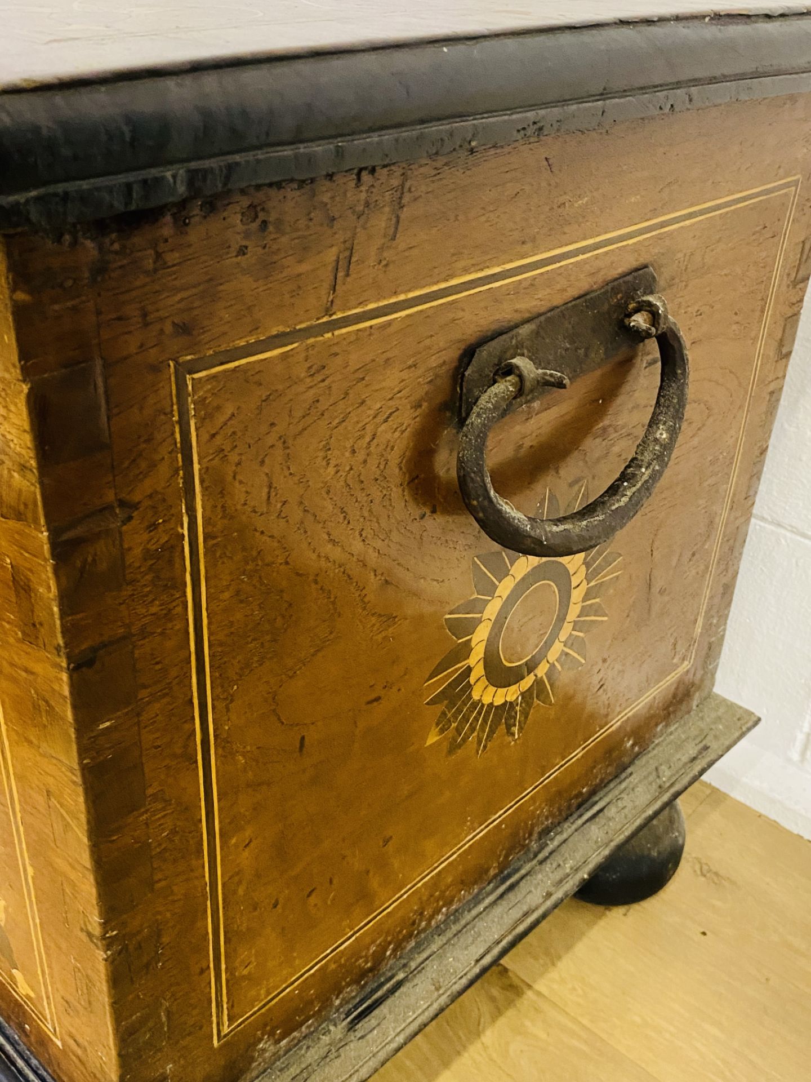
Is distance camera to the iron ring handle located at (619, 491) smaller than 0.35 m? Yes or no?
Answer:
no
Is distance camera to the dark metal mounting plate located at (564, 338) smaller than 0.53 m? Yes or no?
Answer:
no
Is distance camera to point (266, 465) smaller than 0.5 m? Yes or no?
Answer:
no
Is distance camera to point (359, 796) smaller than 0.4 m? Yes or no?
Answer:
no
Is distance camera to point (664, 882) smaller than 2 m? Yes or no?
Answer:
yes
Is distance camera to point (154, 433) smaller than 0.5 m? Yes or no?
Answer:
no
